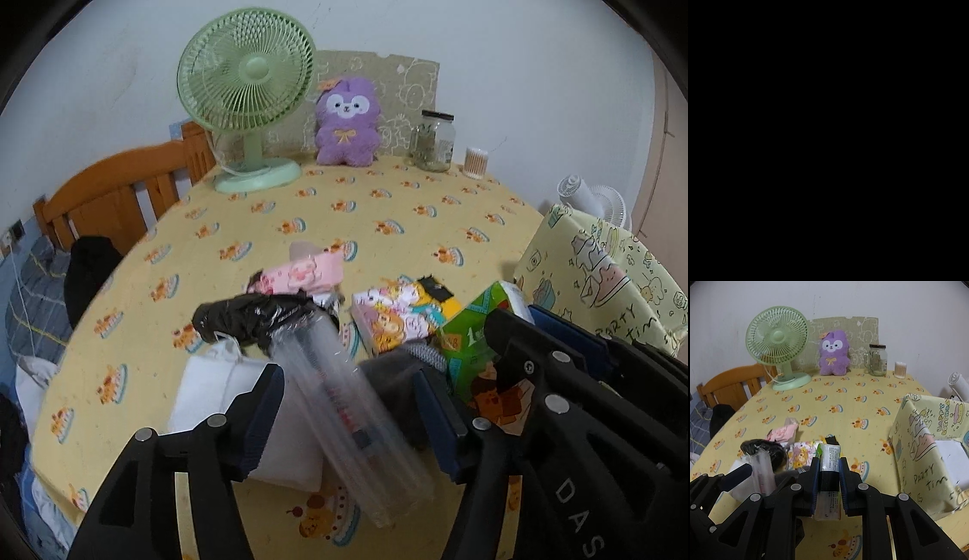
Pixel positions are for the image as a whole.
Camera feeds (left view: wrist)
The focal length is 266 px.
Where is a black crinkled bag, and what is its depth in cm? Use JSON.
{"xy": [254, 318], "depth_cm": 15.2}
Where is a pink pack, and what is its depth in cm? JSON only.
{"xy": [301, 275], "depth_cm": 20.1}
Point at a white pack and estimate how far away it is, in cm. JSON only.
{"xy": [215, 388], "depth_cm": 12.8}
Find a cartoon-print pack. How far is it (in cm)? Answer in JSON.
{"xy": [395, 318], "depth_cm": 17.0}
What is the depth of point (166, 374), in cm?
15.7
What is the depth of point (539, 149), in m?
0.540
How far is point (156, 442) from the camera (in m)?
0.057
